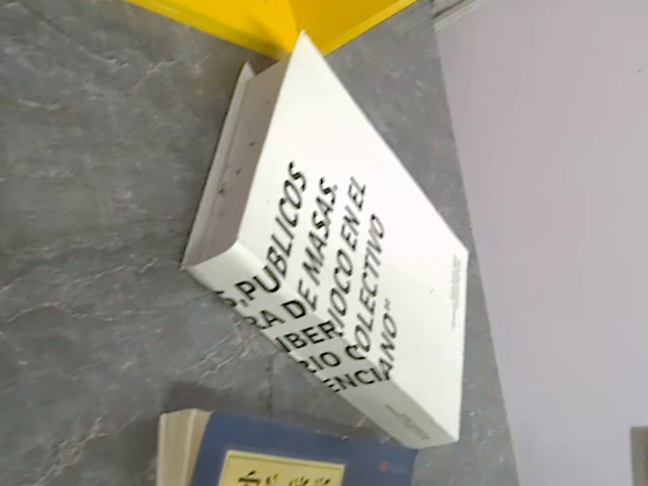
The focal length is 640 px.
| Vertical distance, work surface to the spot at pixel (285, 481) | 21 mm |
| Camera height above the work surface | 234 mm |
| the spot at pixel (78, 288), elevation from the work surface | 0 mm |
